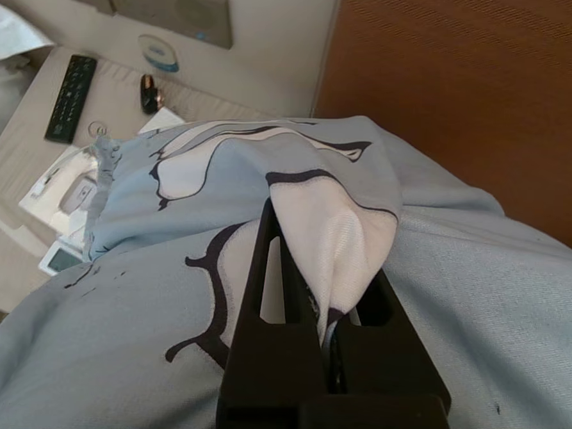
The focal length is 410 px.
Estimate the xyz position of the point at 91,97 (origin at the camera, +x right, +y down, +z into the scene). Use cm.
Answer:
(-35.9, -21.5, 75.0)

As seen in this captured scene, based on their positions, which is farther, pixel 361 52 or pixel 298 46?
pixel 298 46

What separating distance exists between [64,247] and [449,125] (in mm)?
588

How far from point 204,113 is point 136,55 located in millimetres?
152

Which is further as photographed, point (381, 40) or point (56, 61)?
point (56, 61)

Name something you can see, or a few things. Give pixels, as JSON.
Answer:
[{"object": "penguin pillow", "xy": [475, 318]}]

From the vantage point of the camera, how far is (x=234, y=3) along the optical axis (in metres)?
0.521

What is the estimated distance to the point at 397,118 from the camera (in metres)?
0.528

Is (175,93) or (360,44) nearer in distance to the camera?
(360,44)

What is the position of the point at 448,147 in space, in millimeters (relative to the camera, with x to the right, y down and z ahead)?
(211, -87, 543)

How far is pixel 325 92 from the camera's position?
55.7cm

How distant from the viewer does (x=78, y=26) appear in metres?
0.695

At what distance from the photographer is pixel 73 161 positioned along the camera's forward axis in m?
0.695

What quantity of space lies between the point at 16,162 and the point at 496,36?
72.4 cm

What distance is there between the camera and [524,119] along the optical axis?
0.447 meters

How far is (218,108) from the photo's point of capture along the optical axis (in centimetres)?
75.7

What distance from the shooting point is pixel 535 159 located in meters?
0.502

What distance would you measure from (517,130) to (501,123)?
20 millimetres
